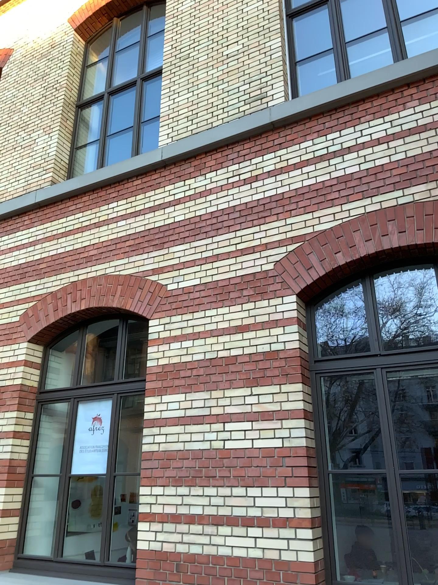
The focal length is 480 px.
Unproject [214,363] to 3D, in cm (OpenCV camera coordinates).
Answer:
(-3, 69, 438)

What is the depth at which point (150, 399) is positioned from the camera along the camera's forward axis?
15.1ft

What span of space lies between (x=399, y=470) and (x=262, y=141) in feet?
10.8

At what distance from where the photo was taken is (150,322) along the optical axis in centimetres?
490

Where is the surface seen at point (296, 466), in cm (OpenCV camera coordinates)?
(60, 138, 372)

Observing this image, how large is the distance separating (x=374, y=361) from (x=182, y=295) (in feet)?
6.25

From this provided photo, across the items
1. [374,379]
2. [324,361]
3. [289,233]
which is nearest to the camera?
[374,379]

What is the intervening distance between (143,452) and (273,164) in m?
3.00

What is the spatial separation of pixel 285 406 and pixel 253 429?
332 mm

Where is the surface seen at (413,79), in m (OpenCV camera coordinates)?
(1.74, -1.84, 4.33)

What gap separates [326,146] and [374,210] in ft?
2.84

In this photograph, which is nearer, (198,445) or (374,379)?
(374,379)

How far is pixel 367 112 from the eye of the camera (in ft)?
14.7

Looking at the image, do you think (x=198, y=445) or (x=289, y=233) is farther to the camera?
(x=289, y=233)

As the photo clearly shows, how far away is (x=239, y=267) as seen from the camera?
15.0ft

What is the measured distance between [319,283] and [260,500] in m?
1.85

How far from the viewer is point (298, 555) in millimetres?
3504

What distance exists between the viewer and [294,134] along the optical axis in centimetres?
480

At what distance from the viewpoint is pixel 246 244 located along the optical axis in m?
4.64

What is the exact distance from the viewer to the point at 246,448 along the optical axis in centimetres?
397

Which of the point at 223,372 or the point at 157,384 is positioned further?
the point at 157,384

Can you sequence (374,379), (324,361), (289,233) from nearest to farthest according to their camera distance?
(374,379) → (324,361) → (289,233)

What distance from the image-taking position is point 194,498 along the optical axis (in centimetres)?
402
